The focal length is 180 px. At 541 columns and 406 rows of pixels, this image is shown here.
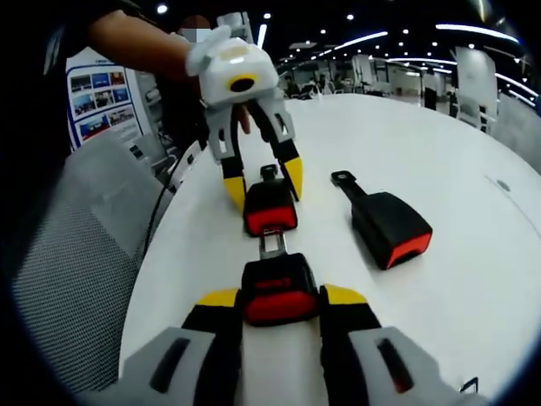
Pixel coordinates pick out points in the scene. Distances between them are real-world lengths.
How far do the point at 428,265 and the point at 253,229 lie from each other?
0.533 feet

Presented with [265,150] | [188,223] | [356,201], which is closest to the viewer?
[356,201]

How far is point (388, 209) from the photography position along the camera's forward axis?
0.422ft

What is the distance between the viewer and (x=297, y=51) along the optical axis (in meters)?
4.507

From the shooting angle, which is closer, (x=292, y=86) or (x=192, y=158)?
(x=192, y=158)

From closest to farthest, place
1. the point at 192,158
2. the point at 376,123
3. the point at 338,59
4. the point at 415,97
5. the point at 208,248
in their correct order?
the point at 208,248, the point at 376,123, the point at 192,158, the point at 415,97, the point at 338,59

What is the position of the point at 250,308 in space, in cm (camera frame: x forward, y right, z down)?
(9.8, -1.2, 6.3)

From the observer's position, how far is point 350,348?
45 millimetres

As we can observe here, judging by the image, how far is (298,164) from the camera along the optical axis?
0.645ft

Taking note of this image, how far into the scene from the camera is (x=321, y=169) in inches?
10.32

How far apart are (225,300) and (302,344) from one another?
0.056 m

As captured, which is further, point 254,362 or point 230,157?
point 230,157

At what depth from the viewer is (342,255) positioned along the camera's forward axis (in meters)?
0.138

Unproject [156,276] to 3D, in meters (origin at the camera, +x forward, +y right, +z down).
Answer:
(0.157, -0.122, 0.077)

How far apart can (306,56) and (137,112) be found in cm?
552.0

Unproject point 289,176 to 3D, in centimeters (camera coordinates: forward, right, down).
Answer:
(19.8, 2.0, -2.9)

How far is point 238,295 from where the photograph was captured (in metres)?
0.104

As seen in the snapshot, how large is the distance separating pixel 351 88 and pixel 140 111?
5.310 meters

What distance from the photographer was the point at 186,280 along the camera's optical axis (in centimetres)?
14.8

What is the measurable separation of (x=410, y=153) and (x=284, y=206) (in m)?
0.273

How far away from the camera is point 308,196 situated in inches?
8.44

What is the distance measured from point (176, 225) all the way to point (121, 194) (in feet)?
0.340

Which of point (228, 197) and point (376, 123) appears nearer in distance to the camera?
point (228, 197)
